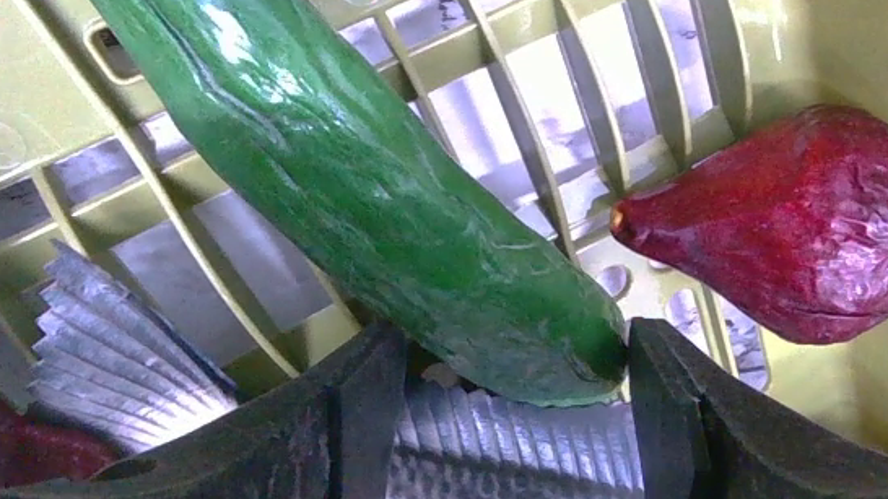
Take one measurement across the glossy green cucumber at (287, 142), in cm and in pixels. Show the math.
Real span ~ 2.7 cm
Edge pixels: (236, 191), (369, 66)
Span in pixels = sqrt((369 - 236)**2 + (191 - 66)**2) = 183 px
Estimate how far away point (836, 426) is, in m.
0.225
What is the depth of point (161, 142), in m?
0.121
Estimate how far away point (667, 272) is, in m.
0.174
